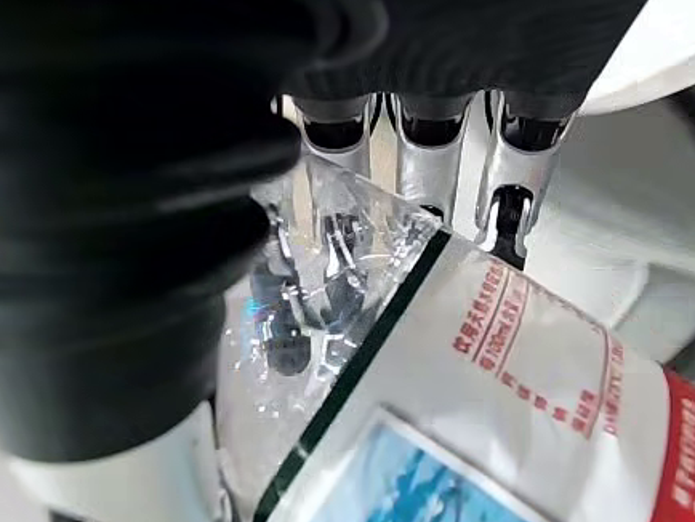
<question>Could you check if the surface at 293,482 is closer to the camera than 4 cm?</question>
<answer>no</answer>
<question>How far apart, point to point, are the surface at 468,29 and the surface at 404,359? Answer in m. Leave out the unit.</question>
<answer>0.059</answer>
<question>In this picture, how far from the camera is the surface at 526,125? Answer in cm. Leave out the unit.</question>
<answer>12.2</answer>
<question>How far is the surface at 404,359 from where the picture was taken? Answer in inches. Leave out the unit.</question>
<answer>3.7</answer>
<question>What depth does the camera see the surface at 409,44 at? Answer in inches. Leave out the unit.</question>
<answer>2.8</answer>
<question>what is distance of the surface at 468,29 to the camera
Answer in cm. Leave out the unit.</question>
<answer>6.9</answer>
